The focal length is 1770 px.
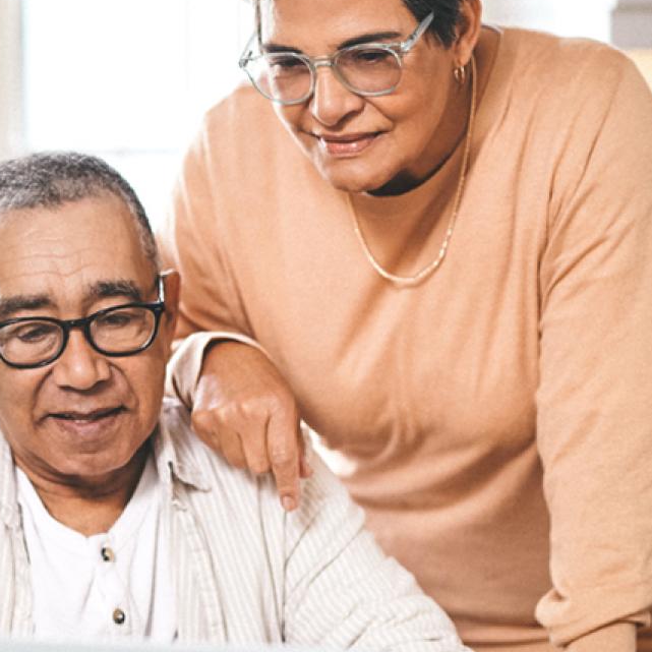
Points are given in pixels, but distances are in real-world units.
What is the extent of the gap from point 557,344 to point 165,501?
15.9 inches

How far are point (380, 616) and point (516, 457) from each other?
31 cm

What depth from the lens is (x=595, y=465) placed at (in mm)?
1608

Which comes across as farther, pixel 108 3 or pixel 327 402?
pixel 108 3

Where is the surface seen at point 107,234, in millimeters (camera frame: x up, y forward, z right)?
(84, 1635, -201)

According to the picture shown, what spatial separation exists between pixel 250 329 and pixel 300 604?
37 centimetres

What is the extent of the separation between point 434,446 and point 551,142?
0.34 m

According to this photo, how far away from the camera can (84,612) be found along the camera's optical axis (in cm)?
167

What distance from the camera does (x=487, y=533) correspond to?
6.23 ft

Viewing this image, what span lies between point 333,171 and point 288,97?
0.08m

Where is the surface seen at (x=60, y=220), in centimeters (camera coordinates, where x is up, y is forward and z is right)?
(10, 162, -24)

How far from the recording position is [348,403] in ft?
6.12

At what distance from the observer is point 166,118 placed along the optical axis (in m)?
3.34

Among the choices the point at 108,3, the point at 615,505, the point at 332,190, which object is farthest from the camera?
the point at 108,3

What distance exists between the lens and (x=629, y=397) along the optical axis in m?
1.62

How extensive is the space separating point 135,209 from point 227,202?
0.77 ft

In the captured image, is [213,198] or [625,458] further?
[213,198]

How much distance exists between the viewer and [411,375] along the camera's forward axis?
1.83 m

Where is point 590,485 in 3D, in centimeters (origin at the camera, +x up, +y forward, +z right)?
(-14, 160, 24)

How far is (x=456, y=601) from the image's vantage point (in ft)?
6.29

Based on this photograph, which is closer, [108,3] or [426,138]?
[426,138]

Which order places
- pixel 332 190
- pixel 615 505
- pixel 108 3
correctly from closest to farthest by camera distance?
pixel 615 505
pixel 332 190
pixel 108 3

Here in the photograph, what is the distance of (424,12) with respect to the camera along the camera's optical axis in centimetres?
163
